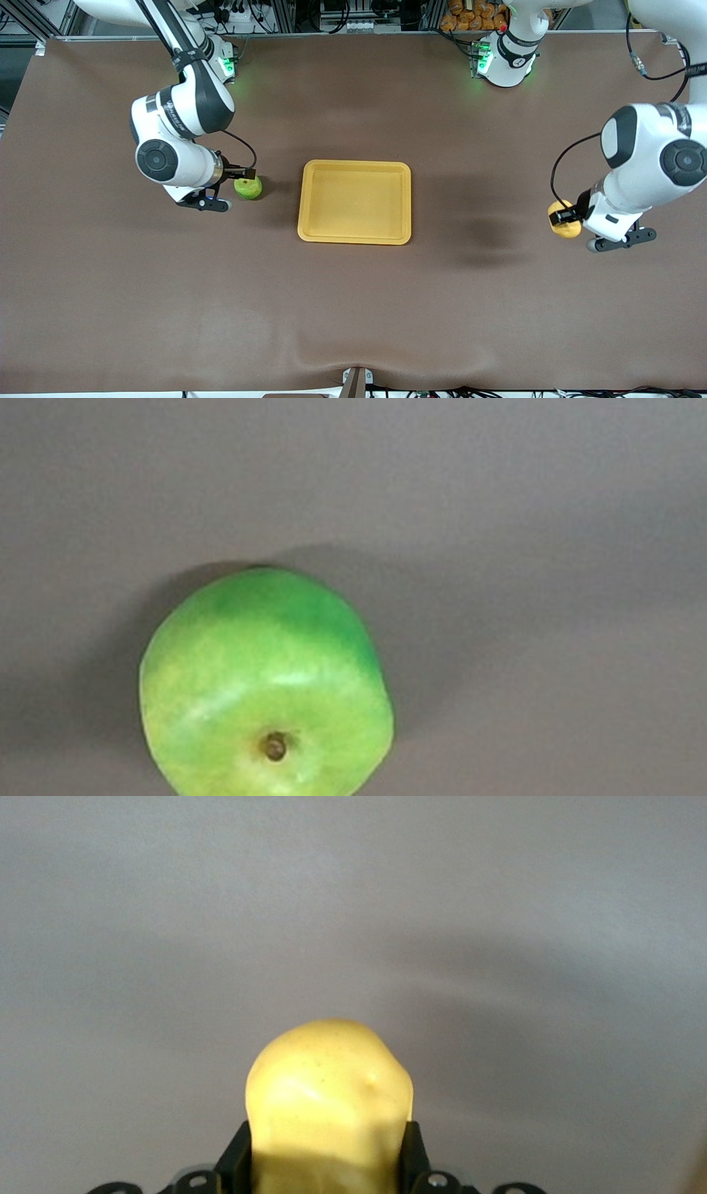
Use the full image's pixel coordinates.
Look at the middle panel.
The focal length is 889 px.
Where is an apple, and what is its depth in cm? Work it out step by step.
Pixel: (266, 703)
Endpoints: (152, 757), (374, 646)
Size in the image = sqrt((374 - 152)^2 + (757 - 646)^2) = 248 px
Real size: about 7.6 cm
Distance = focal length * real size / size in the image = 889 * 7.6 / 248 = 27.2 cm
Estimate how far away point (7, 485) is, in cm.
28.9
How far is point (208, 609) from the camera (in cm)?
26.5
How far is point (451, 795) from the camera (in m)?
0.353
